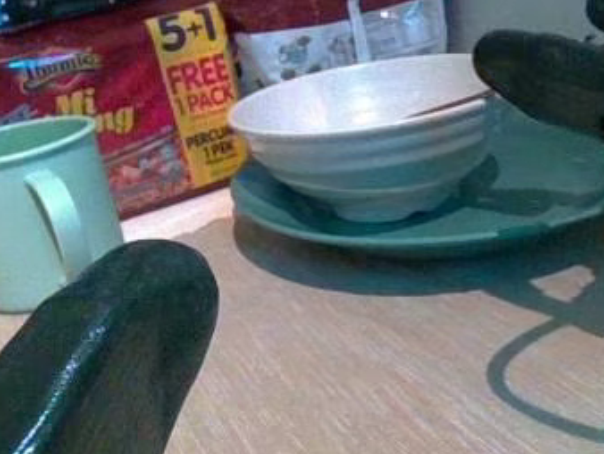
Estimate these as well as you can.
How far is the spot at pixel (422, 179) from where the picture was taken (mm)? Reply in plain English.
From where the picture was taken, the spot at pixel (422, 179) is about 341 mm away.
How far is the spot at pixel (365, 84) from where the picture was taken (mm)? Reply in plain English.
From where the picture was taken, the spot at pixel (365, 84) is about 460 mm away.
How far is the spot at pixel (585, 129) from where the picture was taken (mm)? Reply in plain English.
From where the picture was taken, the spot at pixel (585, 129) is about 231 mm away.
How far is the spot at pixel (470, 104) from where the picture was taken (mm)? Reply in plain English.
From where the picture was taken, the spot at pixel (470, 104) is about 321 mm away.
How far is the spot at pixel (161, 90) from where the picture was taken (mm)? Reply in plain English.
From where the picture was taken, the spot at pixel (161, 90) is about 462 mm away.
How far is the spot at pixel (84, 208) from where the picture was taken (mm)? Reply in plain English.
From where the picture was taken, the spot at pixel (84, 208) is about 365 mm away.
